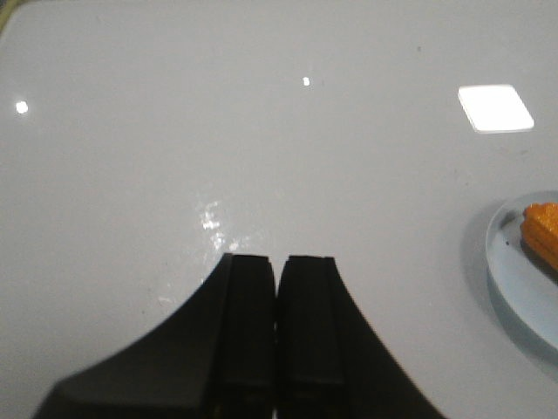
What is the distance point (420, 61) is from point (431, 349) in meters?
0.426

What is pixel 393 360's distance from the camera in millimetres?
78

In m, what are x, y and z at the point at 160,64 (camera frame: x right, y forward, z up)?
(-0.173, 0.625, 0.183)

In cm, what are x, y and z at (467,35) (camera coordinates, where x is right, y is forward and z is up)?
(29.3, 67.2, 24.1)

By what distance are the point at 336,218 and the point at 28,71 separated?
1.617 ft

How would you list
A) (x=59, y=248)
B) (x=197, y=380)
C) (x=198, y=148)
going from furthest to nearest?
(x=198, y=148) → (x=59, y=248) → (x=197, y=380)

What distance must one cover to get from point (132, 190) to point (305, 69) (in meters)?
0.302

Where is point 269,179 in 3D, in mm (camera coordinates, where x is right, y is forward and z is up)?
(-11, 481, 12)

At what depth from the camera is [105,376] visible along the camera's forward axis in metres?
0.067

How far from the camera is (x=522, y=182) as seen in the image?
0.479 m

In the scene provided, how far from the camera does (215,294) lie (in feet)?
0.314

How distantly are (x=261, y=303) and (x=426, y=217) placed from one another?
1.268 feet

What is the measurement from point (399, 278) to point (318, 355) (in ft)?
1.132

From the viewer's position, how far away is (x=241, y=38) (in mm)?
668

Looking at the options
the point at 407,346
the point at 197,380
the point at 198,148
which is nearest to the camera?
the point at 197,380

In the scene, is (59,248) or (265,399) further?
(59,248)

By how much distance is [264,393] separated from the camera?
71mm

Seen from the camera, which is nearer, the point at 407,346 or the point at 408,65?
the point at 407,346

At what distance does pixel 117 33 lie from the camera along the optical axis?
67.5 cm

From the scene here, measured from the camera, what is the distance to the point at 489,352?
35.9cm

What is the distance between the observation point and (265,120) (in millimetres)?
546

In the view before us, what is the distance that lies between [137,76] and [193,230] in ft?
0.938
